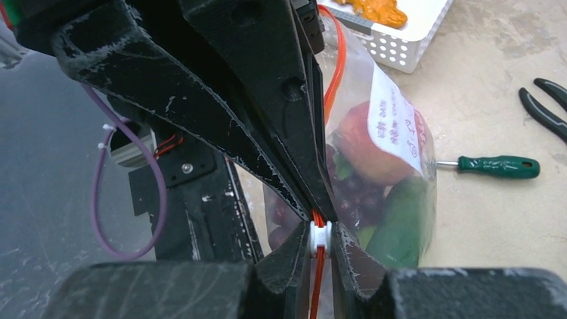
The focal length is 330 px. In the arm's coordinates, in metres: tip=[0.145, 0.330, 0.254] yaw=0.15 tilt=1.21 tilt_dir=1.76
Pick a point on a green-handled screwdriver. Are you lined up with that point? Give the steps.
Green-handled screwdriver: pixel (508, 167)
Going straight down, the gripper lands at: (349, 279)
Offset right in the picture ≈ 0.186 m
Offset up in the picture ≈ 0.111 m
Picture right, in the arm's axes = (cos(yaw), sin(yaw)) = (cos(0.15), sin(0.15)) = (0.989, 0.149)
Picture up, in the arm's axes = (-sin(yaw), cos(yaw)) = (-0.149, 0.989)
Move = offset right × picture right + offset up × picture up = 0.186 × (0.989, 0.149) + 0.111 × (-0.149, 0.989) = (0.167, 0.137) m
Target = tip + move = (0.145, 0.330) + (0.167, 0.137) = (0.312, 0.467) m
Length of the move = √(0.167² + 0.137²) = 0.216 m
Lined up (within 0.02 m)? 0.216 ≥ 0.02, so no
